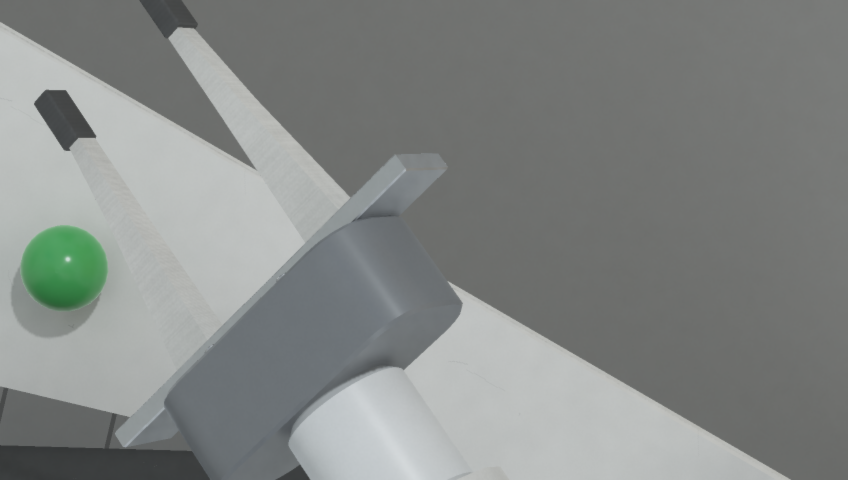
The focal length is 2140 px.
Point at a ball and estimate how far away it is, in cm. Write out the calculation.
Position in the image: (64, 268)
Edges: (20, 268), (107, 268)
Apparent size = 107 - 20 = 87 px
Actual size ~ 3.9 cm
Distance = focal length * actual size / apparent size = 2140 * 3.9 / 87 = 95.9 cm
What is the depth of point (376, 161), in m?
1.713
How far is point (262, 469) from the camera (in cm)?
63.7
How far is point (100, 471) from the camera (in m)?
0.936
